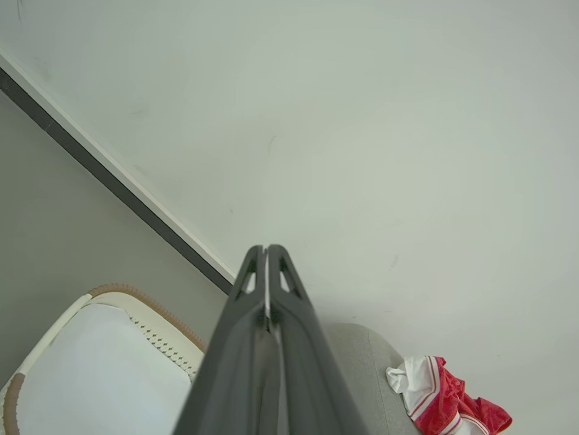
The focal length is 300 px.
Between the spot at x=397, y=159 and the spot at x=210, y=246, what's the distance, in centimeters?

~48.0 centimeters

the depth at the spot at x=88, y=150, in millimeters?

~596 millimeters

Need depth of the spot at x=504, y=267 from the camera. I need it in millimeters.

~762 millimeters

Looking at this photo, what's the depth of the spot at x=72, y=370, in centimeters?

~34.9 centimeters

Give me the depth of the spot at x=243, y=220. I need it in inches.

~27.7 inches

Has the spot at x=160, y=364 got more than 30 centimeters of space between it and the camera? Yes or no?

Yes

